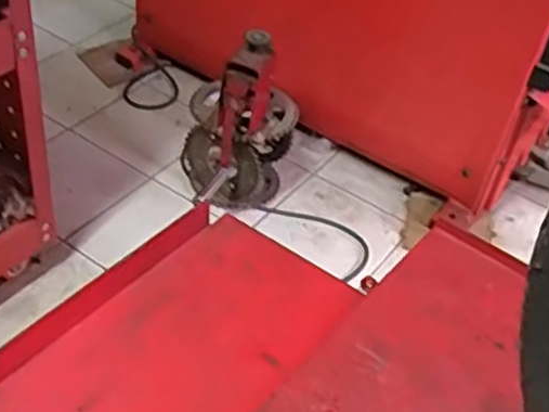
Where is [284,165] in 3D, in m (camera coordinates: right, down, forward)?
(0.017, -0.070, 1.308)

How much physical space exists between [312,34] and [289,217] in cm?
34.8

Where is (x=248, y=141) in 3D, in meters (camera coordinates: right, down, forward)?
(-0.038, -0.095, 1.114)

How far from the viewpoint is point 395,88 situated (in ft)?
4.249

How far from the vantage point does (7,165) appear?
98.1cm

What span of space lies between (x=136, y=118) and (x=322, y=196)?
0.394 meters

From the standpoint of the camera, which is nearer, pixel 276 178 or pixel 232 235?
pixel 232 235

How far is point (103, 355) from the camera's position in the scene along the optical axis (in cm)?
60.5

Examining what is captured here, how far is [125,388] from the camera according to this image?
0.586 meters

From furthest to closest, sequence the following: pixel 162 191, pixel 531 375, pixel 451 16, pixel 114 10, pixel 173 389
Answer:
pixel 114 10 → pixel 162 191 → pixel 451 16 → pixel 173 389 → pixel 531 375

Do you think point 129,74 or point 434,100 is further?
point 129,74

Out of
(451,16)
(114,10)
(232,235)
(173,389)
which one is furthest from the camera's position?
(114,10)

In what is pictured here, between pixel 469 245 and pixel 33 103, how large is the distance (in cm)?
53.6

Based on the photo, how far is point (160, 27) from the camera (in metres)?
1.474

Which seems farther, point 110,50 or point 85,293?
point 110,50

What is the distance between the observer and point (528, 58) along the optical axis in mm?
1052

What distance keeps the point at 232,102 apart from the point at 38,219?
0.315 meters

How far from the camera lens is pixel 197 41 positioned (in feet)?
4.780

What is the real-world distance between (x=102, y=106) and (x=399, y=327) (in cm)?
92.3

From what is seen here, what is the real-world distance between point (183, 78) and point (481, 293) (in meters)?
0.948

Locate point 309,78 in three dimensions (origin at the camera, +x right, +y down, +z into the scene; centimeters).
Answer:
(6.3, -23.2, 137.9)

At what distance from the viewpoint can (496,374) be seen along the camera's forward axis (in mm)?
635

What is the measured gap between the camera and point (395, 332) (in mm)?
659
